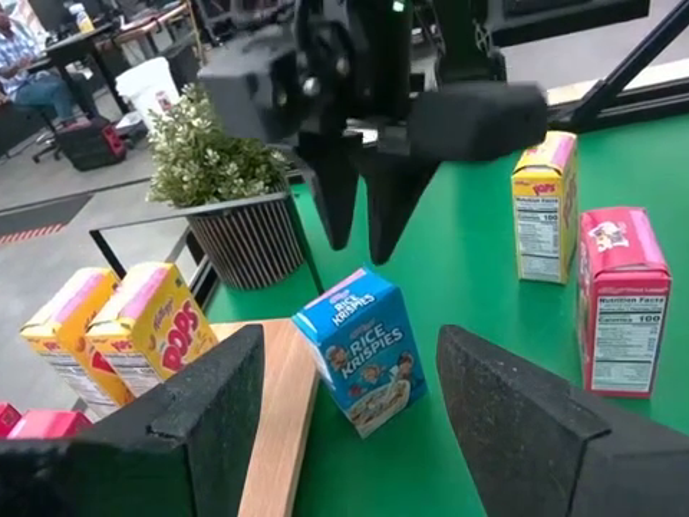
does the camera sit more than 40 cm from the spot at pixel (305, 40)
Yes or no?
No.

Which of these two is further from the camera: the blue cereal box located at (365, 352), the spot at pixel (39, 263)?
The spot at pixel (39, 263).

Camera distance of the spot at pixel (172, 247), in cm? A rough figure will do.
241 cm.

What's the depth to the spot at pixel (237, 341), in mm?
94 mm.

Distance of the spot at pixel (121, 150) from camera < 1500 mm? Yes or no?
No.

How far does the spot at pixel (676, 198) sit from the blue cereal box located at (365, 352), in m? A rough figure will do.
0.40 m.

